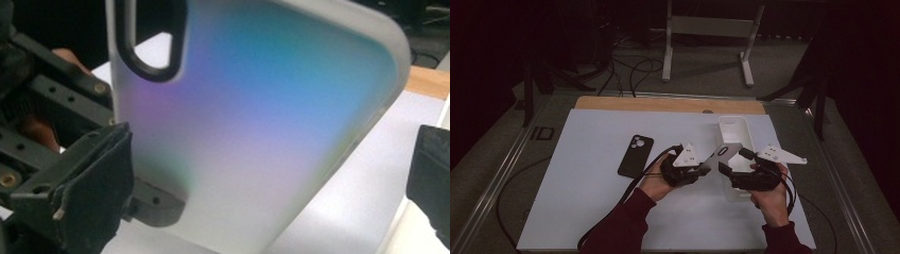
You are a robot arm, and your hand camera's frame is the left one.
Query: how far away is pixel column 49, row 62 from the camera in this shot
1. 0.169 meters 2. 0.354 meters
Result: 1
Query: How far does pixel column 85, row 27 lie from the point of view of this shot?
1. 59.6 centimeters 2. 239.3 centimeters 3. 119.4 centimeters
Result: 3
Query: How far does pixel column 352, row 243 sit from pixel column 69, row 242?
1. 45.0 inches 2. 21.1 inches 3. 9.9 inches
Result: 3
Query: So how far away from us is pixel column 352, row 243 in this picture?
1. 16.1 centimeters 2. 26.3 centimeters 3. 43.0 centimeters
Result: 2
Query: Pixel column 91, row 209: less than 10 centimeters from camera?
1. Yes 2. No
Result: 1
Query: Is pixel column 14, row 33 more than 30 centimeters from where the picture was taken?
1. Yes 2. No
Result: 2
